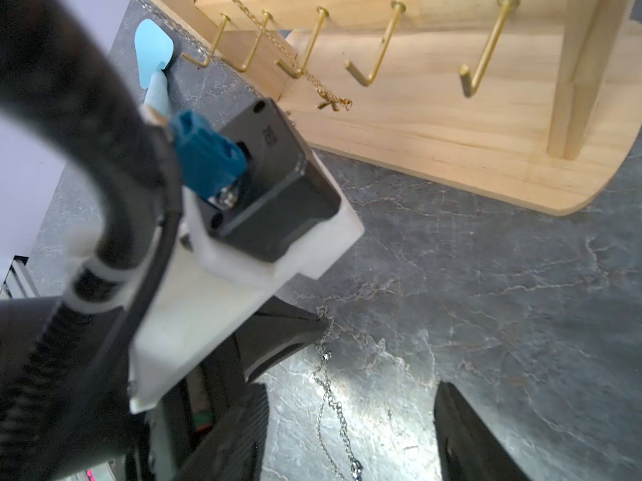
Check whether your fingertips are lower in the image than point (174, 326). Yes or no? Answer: Yes
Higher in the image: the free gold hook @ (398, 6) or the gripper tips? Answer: The free gold hook @ (398, 6)
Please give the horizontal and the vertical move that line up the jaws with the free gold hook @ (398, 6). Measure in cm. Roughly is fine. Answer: Right by 2 centimeters, up by 11 centimeters
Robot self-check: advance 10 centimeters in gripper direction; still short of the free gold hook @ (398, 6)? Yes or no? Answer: No
